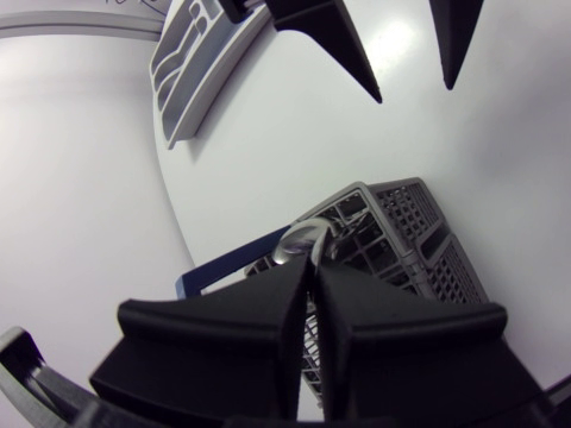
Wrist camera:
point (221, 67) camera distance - 0.367m
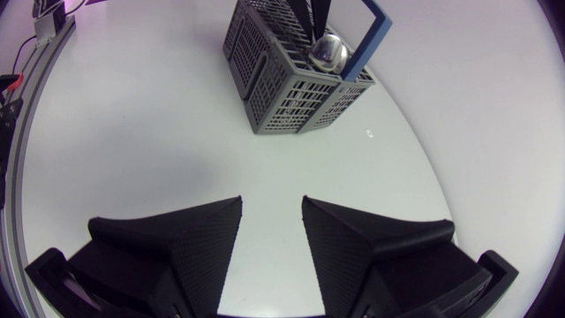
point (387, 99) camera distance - 0.535m
